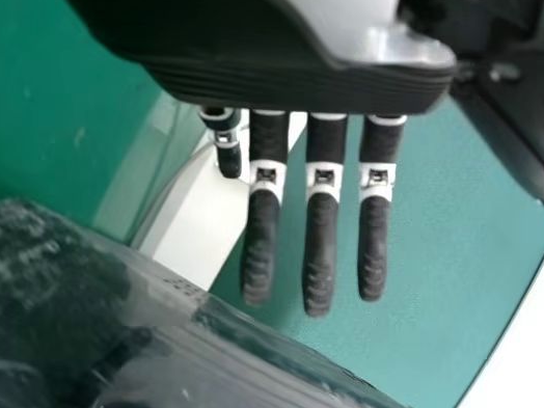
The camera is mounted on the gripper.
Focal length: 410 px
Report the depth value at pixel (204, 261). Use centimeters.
51.8 cm
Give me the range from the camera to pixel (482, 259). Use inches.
22.5 in
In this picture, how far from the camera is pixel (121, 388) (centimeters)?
11.0 cm
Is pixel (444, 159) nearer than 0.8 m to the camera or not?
yes
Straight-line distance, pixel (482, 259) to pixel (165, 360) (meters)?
0.568 m
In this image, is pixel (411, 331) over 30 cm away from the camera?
yes
